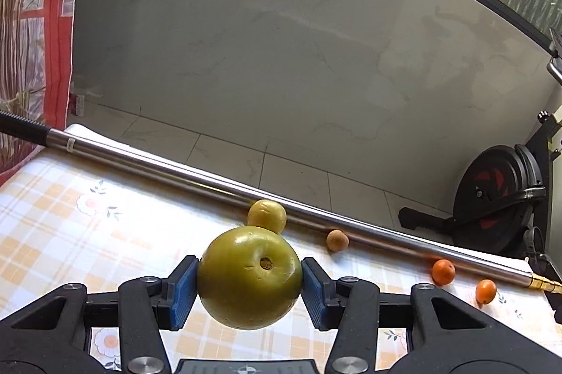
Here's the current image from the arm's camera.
Which direction, right or left as seen in the image, should the black grip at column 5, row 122 be nudged to get it farther from the yellow-green fruit at column 250, row 275? Return JSON.
=> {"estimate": "left"}
Suppose I rotate this shot 90° clockwise to make it portrait. Will the black grip sit higher or lower in the frame than the yellow-green fruit at column 250, row 275? Return JSON.
=> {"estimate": "higher"}
A horizontal line sweeps down the photo from the top edge. Which of the yellow-green fruit at column 250, row 275 or the black grip does it touch first? Return JSON.
=> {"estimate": "the black grip"}
Reading the picture as a north-up map, is the black grip further north than the yellow-green fruit at column 250, row 275? Return JSON.
=> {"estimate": "yes"}
